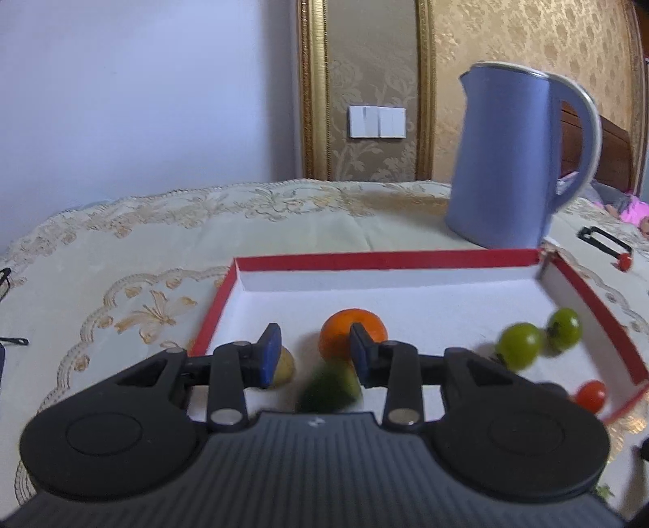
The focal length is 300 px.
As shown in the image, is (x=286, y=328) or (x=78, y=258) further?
(x=78, y=258)

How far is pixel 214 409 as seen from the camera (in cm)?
6.3

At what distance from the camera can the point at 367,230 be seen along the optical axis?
0.369 meters

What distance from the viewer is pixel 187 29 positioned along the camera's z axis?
59.0 cm

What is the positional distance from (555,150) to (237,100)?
74.5 cm

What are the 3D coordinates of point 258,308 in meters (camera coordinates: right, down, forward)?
(-0.047, 0.041, 0.241)

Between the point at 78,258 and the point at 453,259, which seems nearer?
the point at 453,259

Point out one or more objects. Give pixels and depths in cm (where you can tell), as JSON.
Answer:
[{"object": "red tray", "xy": [385, 258], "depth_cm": 24.9}, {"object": "red cherry tomato", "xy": [590, 396]}, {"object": "yellowish fruit", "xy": [286, 366], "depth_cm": 16.7}]

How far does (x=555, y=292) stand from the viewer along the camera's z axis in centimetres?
22.6

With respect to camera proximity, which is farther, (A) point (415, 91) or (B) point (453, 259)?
(A) point (415, 91)

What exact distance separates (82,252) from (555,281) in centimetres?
58.3

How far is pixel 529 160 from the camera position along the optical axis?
0.265m

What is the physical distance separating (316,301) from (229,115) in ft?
2.271

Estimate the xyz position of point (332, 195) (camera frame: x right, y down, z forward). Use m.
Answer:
(0.027, -0.101, 0.486)

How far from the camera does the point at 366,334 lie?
0.126 meters

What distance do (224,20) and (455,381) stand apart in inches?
35.58

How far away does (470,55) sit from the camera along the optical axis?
0.760 metres

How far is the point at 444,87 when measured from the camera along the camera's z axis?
2.613 feet
